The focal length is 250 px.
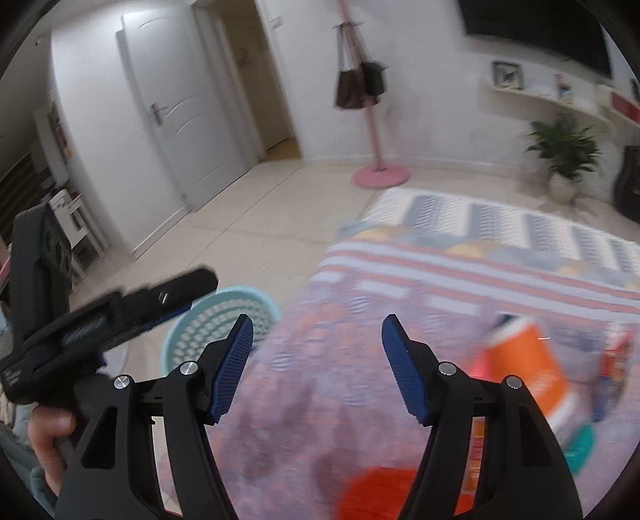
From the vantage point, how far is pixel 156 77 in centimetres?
120.8

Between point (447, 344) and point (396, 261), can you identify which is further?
point (396, 261)

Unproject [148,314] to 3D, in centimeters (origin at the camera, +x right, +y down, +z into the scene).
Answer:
(-8.4, 2.7, 9.8)

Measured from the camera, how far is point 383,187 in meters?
1.361

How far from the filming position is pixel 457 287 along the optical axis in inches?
11.46

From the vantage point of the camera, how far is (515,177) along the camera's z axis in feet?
3.838

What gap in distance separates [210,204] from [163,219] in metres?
0.432

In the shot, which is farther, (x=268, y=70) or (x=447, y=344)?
(x=268, y=70)

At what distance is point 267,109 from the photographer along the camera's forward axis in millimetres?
2700

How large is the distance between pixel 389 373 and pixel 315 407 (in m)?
0.086

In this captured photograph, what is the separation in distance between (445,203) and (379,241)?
0.188 metres

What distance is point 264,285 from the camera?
3.282 feet

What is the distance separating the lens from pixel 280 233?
4.174ft

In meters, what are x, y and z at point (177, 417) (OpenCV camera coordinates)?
(-0.040, 0.044, 0.050)

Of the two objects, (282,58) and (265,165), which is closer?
(282,58)

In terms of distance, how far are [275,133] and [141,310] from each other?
332.1 cm

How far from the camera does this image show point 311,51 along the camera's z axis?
4.091ft

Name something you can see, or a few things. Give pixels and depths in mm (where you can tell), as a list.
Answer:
- orange paper cup [524,368]
- white door [180,108]: 1511 mm
- pink coat stand [380,172]: 1486 mm
- potted plant [564,156]
- red wrapper [376,492]
